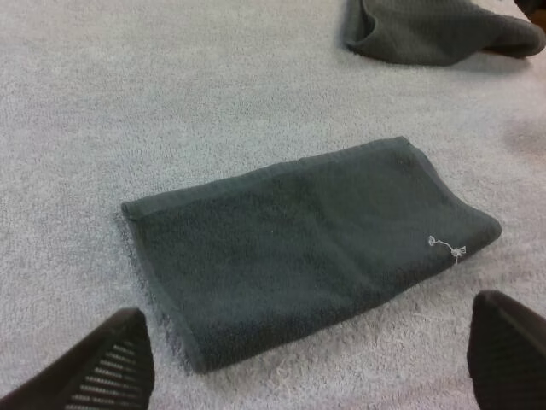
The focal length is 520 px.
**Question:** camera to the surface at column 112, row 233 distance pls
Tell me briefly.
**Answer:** About 32.8cm.

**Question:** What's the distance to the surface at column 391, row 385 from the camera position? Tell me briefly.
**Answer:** The camera is 32.7cm from the surface at column 391, row 385.

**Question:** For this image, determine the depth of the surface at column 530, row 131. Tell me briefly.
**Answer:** 49.0cm or so.

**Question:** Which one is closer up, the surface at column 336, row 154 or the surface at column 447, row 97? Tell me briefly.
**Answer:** Should be the surface at column 336, row 154.

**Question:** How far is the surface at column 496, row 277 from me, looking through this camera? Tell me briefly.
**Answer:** Roughly 39.3cm.

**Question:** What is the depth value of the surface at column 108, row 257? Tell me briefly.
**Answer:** Close to 31.9cm.

